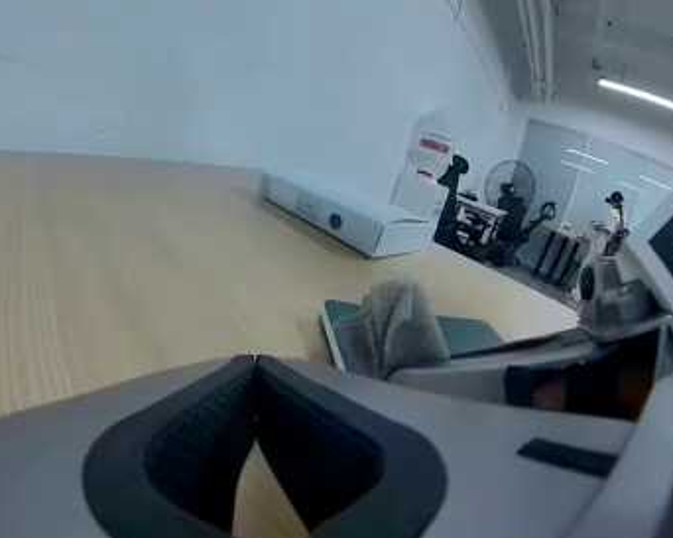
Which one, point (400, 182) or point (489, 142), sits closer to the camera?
point (400, 182)

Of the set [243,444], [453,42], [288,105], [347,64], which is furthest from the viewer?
[453,42]

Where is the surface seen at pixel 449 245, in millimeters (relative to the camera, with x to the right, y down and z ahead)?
(990, -185, 2655)

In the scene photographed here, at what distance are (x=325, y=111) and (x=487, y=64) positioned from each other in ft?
8.25

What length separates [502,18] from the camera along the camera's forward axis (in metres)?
2.59

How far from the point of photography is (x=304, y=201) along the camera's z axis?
55.7 centimetres

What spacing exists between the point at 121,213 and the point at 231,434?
0.37 meters

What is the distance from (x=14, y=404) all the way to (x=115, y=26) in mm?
867

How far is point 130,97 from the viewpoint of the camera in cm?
58.5

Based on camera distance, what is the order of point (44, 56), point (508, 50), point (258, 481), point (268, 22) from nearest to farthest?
point (258, 481), point (44, 56), point (268, 22), point (508, 50)

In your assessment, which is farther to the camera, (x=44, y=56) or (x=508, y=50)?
(x=508, y=50)

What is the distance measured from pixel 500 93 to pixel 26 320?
4458 millimetres

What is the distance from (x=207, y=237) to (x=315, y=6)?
44.34 inches

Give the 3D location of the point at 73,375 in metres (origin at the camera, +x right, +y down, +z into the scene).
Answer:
(-0.146, 0.071, 0.130)

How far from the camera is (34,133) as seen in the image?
43.0 cm

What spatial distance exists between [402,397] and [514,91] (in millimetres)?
5126

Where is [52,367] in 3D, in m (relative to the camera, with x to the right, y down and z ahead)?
(-0.160, 0.069, 0.125)

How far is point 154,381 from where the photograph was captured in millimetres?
82

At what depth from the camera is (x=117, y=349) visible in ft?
0.53

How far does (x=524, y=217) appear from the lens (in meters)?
4.12

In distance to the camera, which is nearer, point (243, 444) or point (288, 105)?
point (243, 444)

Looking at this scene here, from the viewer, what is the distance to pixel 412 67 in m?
1.61

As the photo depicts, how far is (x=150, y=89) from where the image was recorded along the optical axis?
0.62 metres
